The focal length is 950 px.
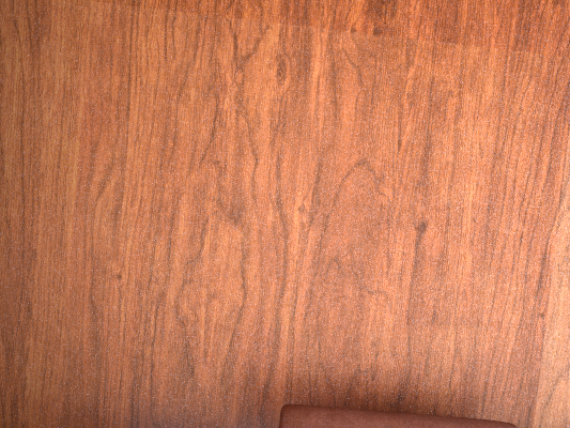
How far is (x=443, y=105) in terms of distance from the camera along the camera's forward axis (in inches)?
103

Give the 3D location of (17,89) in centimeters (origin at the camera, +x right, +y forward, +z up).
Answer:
(-71, 256, 33)

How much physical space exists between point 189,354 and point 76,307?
1.10ft

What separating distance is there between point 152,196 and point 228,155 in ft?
0.77

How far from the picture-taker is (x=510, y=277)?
2655 millimetres

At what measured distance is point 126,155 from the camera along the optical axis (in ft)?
8.47

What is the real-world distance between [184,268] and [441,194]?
74 centimetres

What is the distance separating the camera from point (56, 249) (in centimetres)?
259

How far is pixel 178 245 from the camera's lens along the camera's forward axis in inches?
102

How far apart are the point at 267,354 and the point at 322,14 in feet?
3.10

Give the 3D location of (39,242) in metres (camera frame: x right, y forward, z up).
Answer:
(-0.66, 2.58, -0.08)

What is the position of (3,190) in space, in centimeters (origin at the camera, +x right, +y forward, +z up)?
(-75, 257, 6)

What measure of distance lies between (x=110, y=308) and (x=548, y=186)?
126 centimetres

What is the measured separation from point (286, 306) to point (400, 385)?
1.30 feet

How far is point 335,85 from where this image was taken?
8.54ft

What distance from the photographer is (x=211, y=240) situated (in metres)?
2.61

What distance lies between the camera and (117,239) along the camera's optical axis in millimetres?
2592

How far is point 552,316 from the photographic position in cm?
267
